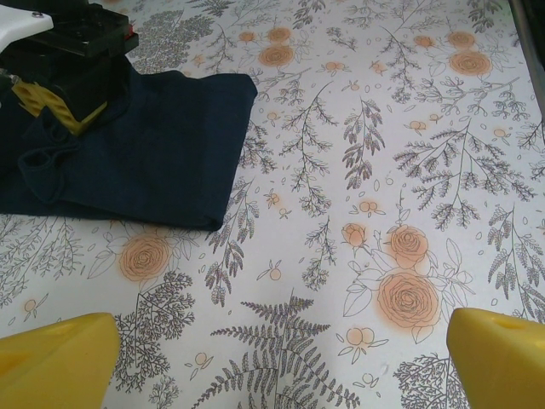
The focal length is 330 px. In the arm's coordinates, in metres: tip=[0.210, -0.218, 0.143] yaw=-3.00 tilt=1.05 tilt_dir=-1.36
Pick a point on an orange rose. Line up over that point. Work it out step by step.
Orange rose: pixel (407, 296)
Spot straight below the gripper: (308, 379)
Error right in the picture ≈ 0.068 m
Error up in the picture ≈ 0.048 m
Picture right, in the arm's axes = (cos(yaw), sin(yaw)) = (cos(-3.00), sin(-3.00)) = (-0.990, -0.141)
Picture up, in the arm's axes = (-sin(yaw), cos(yaw)) = (0.141, -0.990)
Move = error right * picture right + error up * picture up = 0.068 * (-0.990, -0.141) + 0.048 * (0.141, -0.990) = (-0.061, -0.057) m
Goal = tip + move = (0.210, -0.218) + (-0.061, -0.057) = (0.149, -0.275) m
Distance to move = sqrt((-0.061)^2 + (-0.057)^2) = 0.083 m
Lined up already (within 0.02 m)? 0.083 >= 0.02, so no
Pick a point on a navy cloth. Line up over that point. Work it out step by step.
Navy cloth: pixel (156, 161)
Spot straight below the gripper: (308, 379)
Error right in the picture ≈ -0.113 m
Error up in the picture ≈ 0.158 m
Picture right, in the arm's axes = (cos(yaw), sin(yaw)) = (cos(-3.00), sin(-3.00)) = (-0.990, -0.141)
Picture up, in the arm's axes = (-sin(yaw), cos(yaw)) = (0.141, -0.990)
Move = error right * picture right + error up * picture up = -0.113 * (-0.990, -0.141) + 0.158 * (0.141, -0.990) = (0.134, -0.140) m
Goal = tip + move = (0.210, -0.218) + (0.134, -0.140) = (0.344, -0.358) m
Distance to move = sqrt(0.134^2 + (-0.140)^2) = 0.194 m
Lined up already (within 0.02 m)? 0.194 >= 0.02, so no
